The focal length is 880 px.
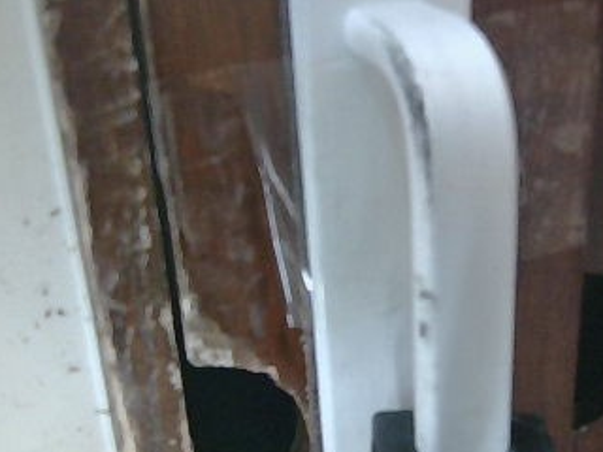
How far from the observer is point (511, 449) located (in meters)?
0.14

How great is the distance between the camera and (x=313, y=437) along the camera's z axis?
16.5cm

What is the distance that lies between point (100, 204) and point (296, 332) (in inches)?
1.60

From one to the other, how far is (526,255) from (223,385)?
0.06 m

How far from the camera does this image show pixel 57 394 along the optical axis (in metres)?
0.16

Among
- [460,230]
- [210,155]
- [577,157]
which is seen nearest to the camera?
[460,230]

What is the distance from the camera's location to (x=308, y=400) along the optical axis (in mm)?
162

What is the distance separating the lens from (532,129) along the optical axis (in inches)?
6.20

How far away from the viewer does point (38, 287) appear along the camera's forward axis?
0.503 feet

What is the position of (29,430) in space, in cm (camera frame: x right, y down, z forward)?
(-4.8, 3.6, 16.3)

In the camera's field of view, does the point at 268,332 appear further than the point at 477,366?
Yes

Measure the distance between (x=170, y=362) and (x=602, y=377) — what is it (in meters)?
0.10

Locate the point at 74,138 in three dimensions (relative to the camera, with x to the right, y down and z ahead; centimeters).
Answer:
(-3.4, -1.3, 14.0)

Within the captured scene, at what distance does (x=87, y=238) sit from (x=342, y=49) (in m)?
0.05

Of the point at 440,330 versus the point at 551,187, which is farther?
the point at 551,187

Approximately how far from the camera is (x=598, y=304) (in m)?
0.18

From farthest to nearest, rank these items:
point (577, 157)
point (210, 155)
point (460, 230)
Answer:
1. point (577, 157)
2. point (210, 155)
3. point (460, 230)

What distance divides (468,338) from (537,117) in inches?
1.95

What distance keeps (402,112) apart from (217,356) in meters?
0.06

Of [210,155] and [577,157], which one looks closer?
[210,155]

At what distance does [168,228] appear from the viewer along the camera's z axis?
0.15 meters

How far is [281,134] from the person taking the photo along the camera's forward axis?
14.4 centimetres

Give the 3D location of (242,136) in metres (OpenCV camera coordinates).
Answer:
(-0.009, -0.014, 0.143)
